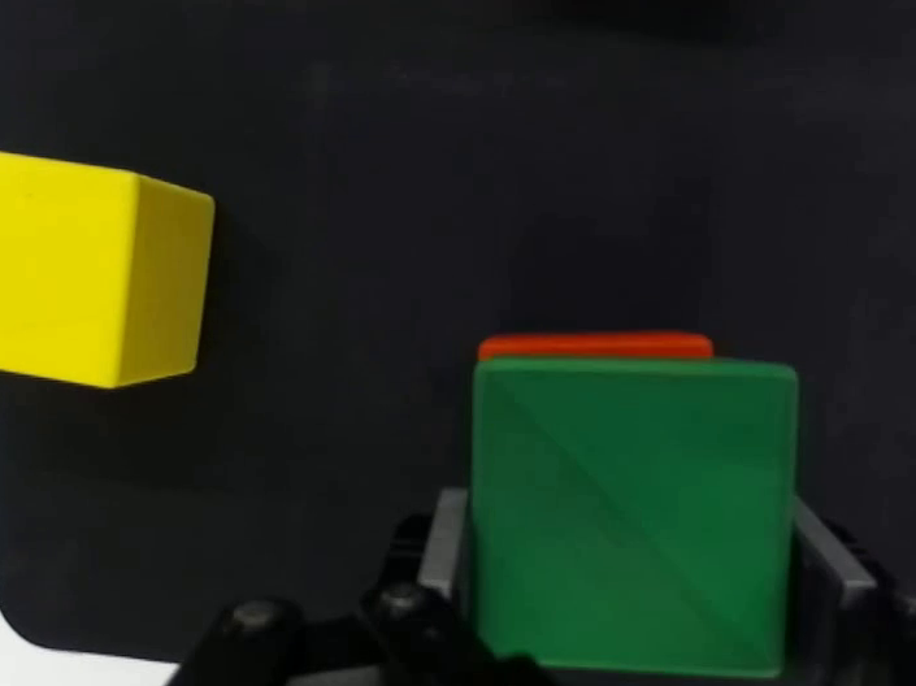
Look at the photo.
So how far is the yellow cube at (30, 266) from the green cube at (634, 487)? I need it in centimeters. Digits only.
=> 14.9
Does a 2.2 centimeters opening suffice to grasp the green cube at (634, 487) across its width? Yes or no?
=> no
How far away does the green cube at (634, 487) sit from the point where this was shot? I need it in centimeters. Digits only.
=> 15.2
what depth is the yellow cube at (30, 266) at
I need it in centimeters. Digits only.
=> 21.7
